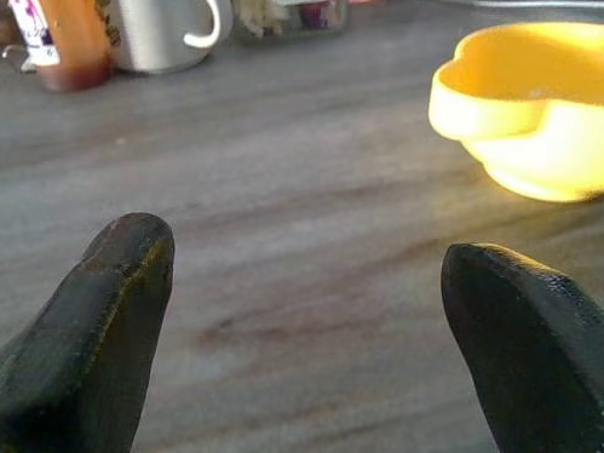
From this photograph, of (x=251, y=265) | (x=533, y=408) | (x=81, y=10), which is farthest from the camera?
(x=81, y=10)

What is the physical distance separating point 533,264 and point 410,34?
1.169 ft

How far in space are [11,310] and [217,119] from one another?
159 mm

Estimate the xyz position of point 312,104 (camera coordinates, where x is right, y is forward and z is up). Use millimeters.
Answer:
(6, 299, 75)

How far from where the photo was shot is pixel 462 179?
0.229 meters

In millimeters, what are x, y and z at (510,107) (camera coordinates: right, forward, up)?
(75, 179, 43)

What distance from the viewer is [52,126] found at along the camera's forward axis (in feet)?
0.938

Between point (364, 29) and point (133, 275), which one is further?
point (364, 29)

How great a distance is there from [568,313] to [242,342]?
0.351ft

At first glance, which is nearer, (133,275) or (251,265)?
(133,275)

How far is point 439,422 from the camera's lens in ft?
0.447

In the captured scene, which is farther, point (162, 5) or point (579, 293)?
point (162, 5)

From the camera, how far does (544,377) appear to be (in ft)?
0.231

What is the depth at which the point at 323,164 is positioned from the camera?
24.3 centimetres

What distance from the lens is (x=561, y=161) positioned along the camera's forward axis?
191 millimetres

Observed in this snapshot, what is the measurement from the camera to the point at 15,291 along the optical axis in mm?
178

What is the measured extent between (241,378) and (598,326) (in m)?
0.104

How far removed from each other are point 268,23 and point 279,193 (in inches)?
8.62

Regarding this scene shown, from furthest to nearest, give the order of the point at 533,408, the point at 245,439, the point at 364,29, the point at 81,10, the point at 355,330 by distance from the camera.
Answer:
the point at 364,29 → the point at 81,10 → the point at 355,330 → the point at 245,439 → the point at 533,408

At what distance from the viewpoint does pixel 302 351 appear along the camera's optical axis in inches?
6.10

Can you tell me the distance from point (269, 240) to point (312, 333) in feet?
0.165

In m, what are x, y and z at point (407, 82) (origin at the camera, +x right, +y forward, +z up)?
(0.068, 0.320, 0.094)

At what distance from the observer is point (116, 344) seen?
0.068m
